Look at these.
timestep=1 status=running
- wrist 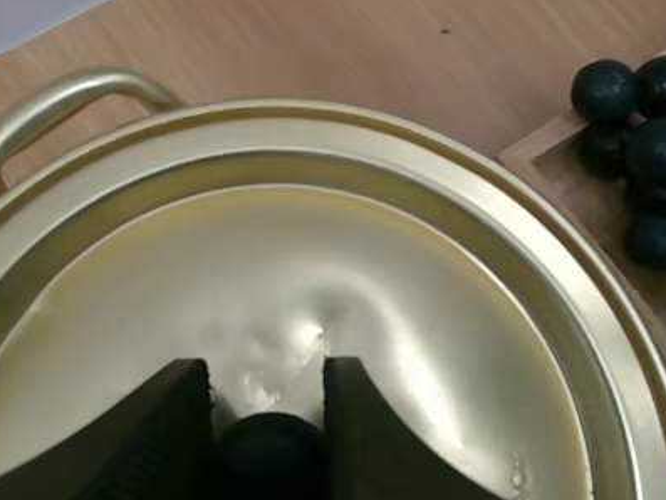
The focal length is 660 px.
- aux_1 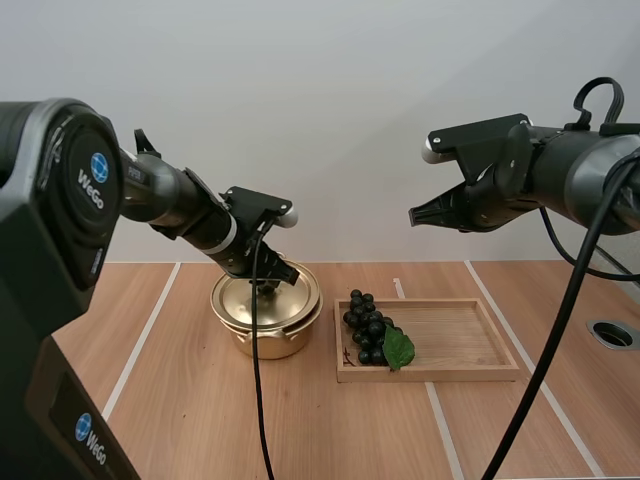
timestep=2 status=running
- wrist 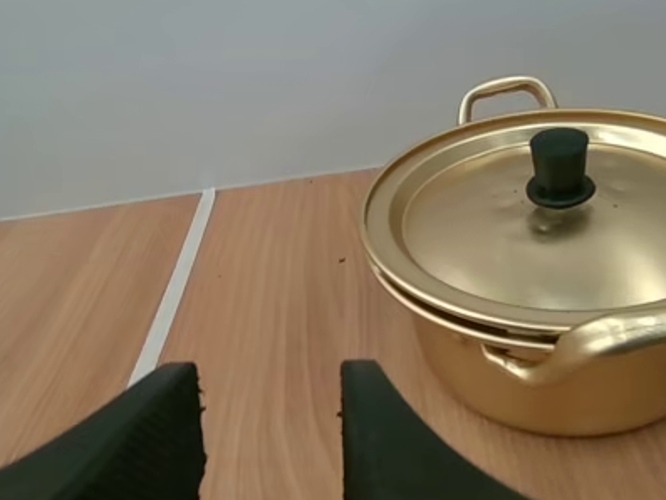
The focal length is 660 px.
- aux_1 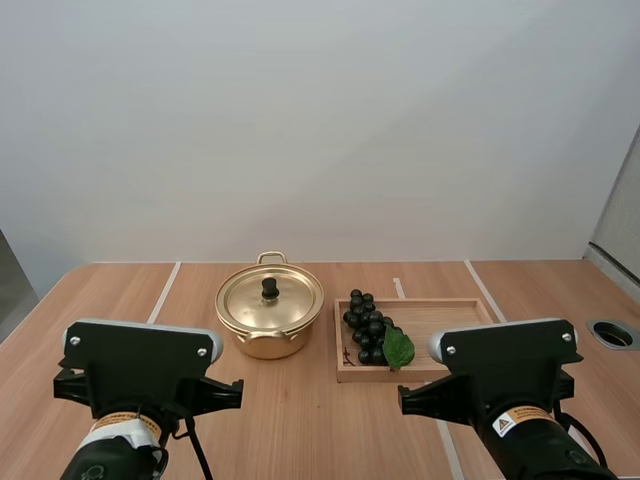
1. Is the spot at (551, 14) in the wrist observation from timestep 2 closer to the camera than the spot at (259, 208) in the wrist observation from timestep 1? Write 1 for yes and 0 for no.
0
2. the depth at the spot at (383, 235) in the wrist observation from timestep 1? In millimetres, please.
155 millimeters
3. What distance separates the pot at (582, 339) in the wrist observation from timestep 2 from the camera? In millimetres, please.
196 millimeters
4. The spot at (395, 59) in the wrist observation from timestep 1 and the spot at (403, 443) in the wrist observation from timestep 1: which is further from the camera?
The spot at (395, 59) in the wrist observation from timestep 1
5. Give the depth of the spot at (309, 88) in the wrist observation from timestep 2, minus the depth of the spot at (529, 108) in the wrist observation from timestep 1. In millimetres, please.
210 millimeters
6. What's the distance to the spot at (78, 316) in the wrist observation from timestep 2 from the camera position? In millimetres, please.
399 millimeters
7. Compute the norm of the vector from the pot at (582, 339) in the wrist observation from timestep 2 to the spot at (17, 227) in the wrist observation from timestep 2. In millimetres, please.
460 millimeters
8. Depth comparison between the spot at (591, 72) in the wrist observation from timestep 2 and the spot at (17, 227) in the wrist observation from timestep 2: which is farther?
The spot at (17, 227) in the wrist observation from timestep 2
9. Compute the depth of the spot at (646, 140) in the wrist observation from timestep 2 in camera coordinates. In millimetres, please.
305 millimeters
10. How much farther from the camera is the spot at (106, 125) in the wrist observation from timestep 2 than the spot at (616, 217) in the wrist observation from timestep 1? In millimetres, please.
255 millimeters
